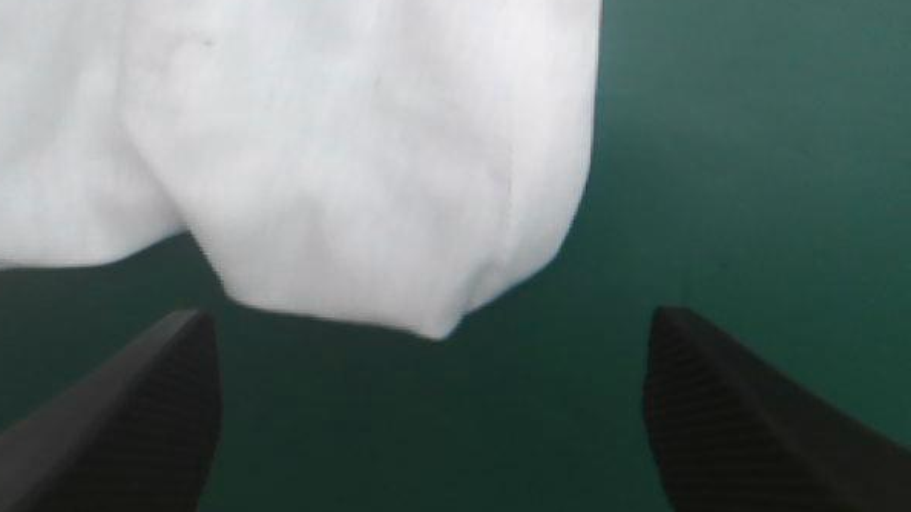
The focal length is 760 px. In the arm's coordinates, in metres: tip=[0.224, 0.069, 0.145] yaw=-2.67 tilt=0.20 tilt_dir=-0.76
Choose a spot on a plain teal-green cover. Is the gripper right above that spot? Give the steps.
Plain teal-green cover: at (749, 198)
Where the gripper would land: (440, 261)
Gap right in the image ≈ 0.072 m
Gap up in the image ≈ 0.016 m
Image right, in the arm's axes = (cos(yaw), sin(yaw)) = (cos(-2.67), sin(-2.67)) = (-0.891, -0.454)
Image up, in the arm's axes = (-sin(yaw), cos(yaw)) = (0.454, -0.891)
Move = gap right × image right + gap up × image up = 0.072 × (-0.891, -0.454) + 0.016 × (0.454, -0.891) = (-0.057, -0.047) m
New position = tip + move = (0.224, 0.069) + (-0.057, -0.047) = (0.167, 0.022) m
Length of the move = √((-0.057)² + (-0.047)²) = 0.074 m
Lined up (within 0.02 m)? 0.074 ≥ 0.02, so no
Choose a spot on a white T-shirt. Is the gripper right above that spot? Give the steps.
White T-shirt: at (305, 49)
Where the gripper would land: (440, 261)
Gap right in the image ≈ -0.031 m
Gap up in the image ≈ 0.049 m
Image right, in the arm's axes = (cos(yaw), sin(yaw)) = (cos(-2.67), sin(-2.67)) = (-0.891, -0.454)
Image up, in the arm's axes = (-sin(yaw), cos(yaw)) = (0.454, -0.891)
Move = gap right × image right + gap up × image up = -0.031 × (-0.891, -0.454) + 0.049 × (0.454, -0.891) = (0.050, -0.030) m
New position = tip + move = (0.224, 0.069) + (0.050, -0.030) = (0.274, 0.039) m
Length of the move = √(0.050² + (-0.030)²) = 0.058 m
Lined up (within 0.02 m)? 0.058 ≥ 0.02, so no
